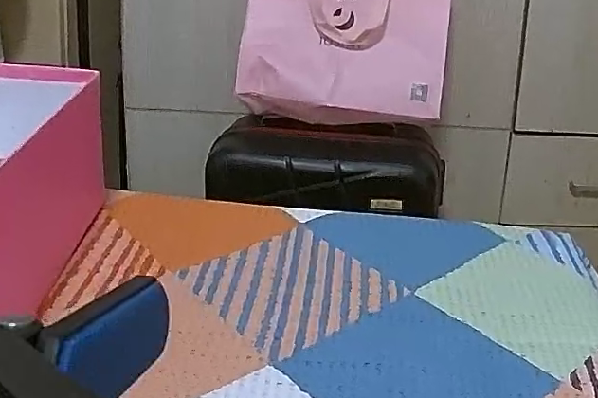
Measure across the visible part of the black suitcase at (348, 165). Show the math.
Physical size ≈ 36.2 cm
Edges: (207, 155), (444, 173)
Size in the image = √((444 - 207)² + (173 - 155)²) = 238 px
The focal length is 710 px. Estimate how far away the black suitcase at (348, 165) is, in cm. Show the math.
Distance = focal length · physical size / size in the image = 710 · 36.2 / 238 = 108.0 cm
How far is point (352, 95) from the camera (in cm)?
106.9
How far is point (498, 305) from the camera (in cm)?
46.4
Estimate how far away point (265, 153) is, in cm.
105.1
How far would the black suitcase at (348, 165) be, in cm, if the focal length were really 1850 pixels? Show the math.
Distance = focal length · physical size / size in the image = 1850 · 36.2 / 238 = 281.4 cm
